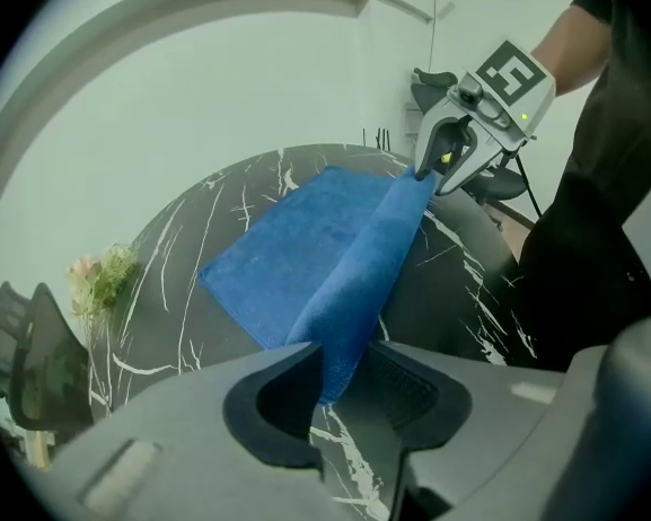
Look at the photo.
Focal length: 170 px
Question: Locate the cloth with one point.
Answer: (317, 258)

